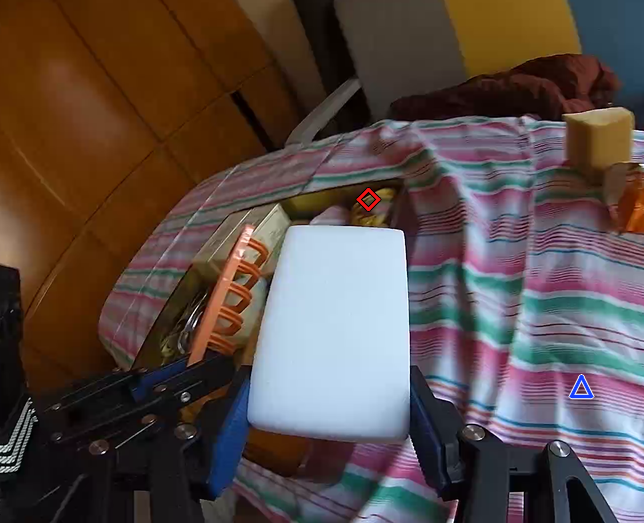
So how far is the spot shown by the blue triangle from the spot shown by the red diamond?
23.9 cm.

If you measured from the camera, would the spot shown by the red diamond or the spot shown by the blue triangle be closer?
The spot shown by the blue triangle.

